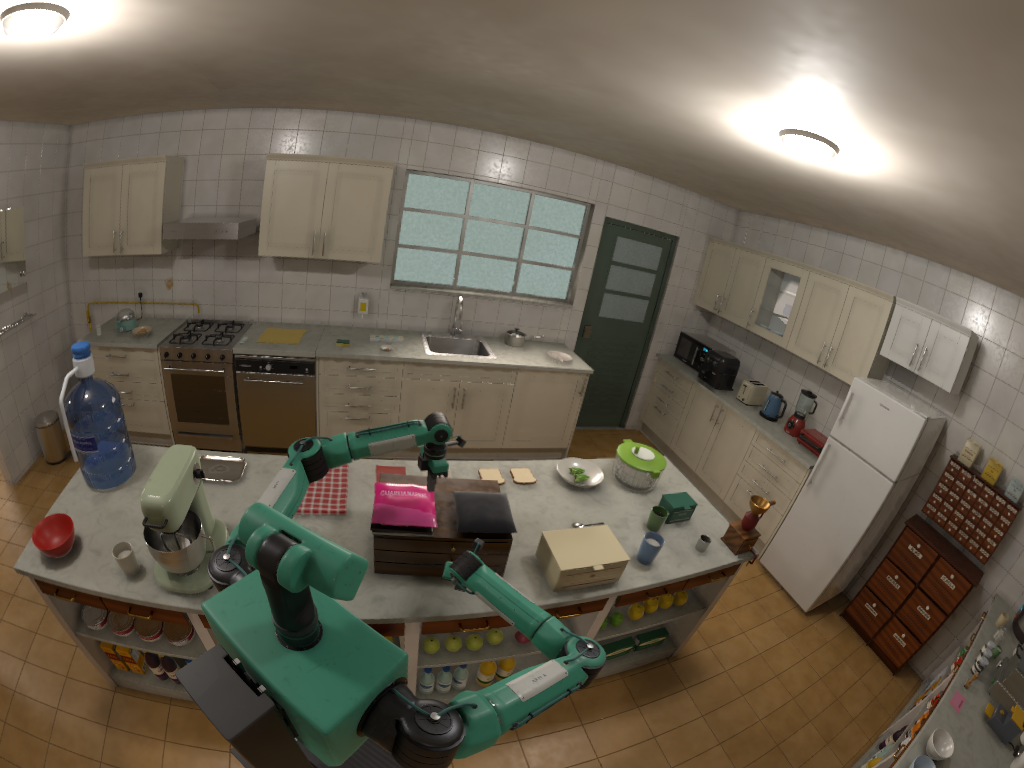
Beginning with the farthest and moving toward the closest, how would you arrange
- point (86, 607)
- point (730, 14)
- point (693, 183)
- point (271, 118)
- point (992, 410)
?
point (693, 183) > point (271, 118) > point (992, 410) > point (86, 607) > point (730, 14)

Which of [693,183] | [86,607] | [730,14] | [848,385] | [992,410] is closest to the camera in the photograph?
[730,14]

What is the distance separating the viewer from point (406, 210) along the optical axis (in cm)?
313.1

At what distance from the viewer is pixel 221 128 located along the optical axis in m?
2.32

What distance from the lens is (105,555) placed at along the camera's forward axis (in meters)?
0.92

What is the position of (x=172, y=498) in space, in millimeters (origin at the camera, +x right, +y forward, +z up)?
(-917, 890, -309)

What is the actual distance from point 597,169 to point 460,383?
2129 mm

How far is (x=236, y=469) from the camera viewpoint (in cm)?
153.2

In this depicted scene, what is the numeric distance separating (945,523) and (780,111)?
275.2 cm

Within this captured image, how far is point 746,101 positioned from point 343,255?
257.8 centimetres

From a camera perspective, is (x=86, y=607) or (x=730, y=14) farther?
(x=86, y=607)

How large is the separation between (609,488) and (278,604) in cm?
170.2

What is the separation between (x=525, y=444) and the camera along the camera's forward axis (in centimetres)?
358.4

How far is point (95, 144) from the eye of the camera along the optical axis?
1.93 meters

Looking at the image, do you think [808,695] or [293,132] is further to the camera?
[293,132]

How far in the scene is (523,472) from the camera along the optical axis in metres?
1.96

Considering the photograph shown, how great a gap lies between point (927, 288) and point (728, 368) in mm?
1893

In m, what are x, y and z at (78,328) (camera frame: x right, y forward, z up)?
(-3.879, 2.460, 0.497)

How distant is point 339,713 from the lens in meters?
0.45

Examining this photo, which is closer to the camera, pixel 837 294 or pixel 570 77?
pixel 570 77

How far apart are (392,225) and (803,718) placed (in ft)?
14.19

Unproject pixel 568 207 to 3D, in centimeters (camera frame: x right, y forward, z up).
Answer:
(49.0, 352.0, 152.9)

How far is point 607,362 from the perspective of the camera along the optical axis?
4.22 m
